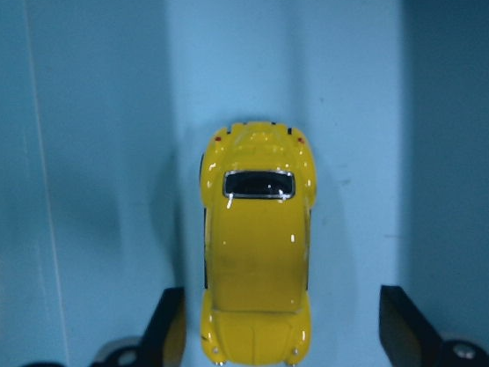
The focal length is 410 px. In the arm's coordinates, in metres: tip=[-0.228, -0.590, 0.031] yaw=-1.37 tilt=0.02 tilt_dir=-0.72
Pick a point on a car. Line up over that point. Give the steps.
Car: pixel (258, 166)
Where the gripper would land: (281, 306)
Error right in the image ≈ -0.009 m
Error up in the image ≈ 0.056 m
Image right, in the arm's axes = (cos(yaw), sin(yaw)) = (cos(-1.37), sin(-1.37)) = (0.199, -0.980)
Image up, in the arm's axes = (-sin(yaw), cos(yaw)) = (0.980, 0.199)
Move = error right × image right + error up × image up = -0.009 × (0.199, -0.980) + 0.056 × (0.980, 0.199) = (0.053, 0.020) m
New position = tip + move = (-0.228, -0.590) + (0.053, 0.020) = (-0.175, -0.570) m
Length of the move = √(0.053² + 0.020²) = 0.057 m
Lined up before moving (within 0.02 m)? 0.057 ≥ 0.02, so no
